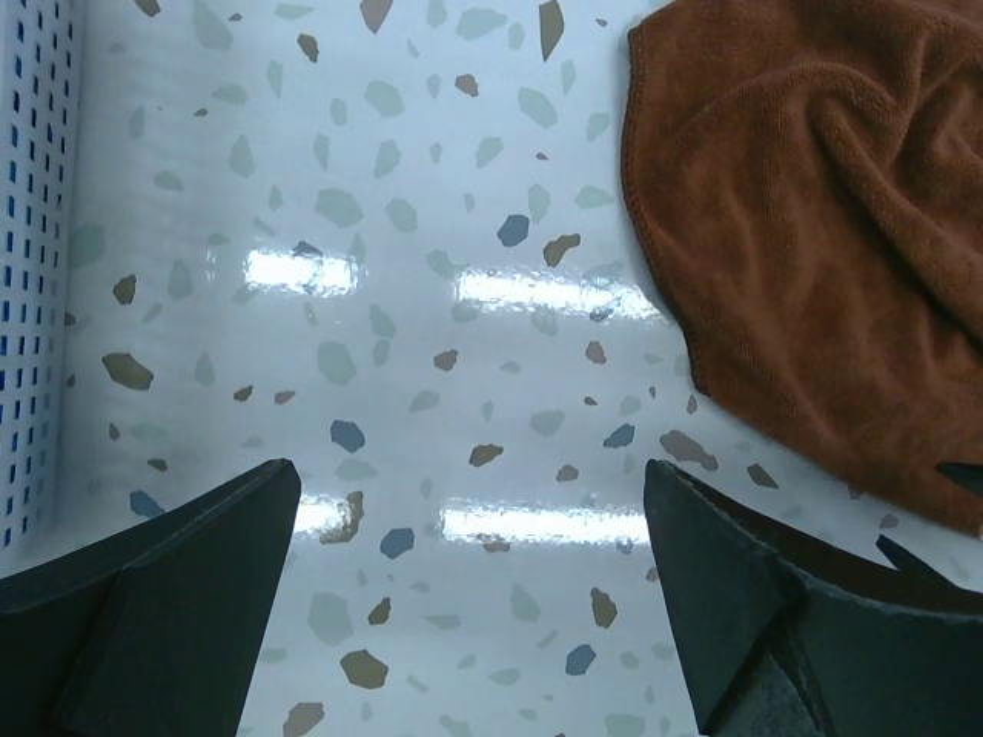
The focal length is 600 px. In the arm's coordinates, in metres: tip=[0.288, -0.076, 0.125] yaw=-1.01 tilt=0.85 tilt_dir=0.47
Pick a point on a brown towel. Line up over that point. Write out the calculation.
Brown towel: at (814, 231)
Where the gripper would land: (451, 429)
Error right in the picture ≈ 0.163 m
Error up in the picture ≈ 0.089 m
Picture right, in the arm's axes = (cos(yaw), sin(yaw)) = (cos(-1.01), sin(-1.01)) = (0.532, -0.847)
Picture up, in the arm's axes = (-sin(yaw), cos(yaw)) = (0.847, 0.532)
Move = error right * picture right + error up * picture up = 0.163 * (0.532, -0.847) + 0.089 * (0.847, 0.532) = (0.162, -0.091) m
Goal = tip + move = (0.288, -0.076) + (0.162, -0.091) = (0.450, -0.167) m
Distance to move = sqrt(0.162^2 + (-0.091)^2) = 0.186 m
Lined up to begin with (within 0.02 m)? 0.186 >= 0.02, so no
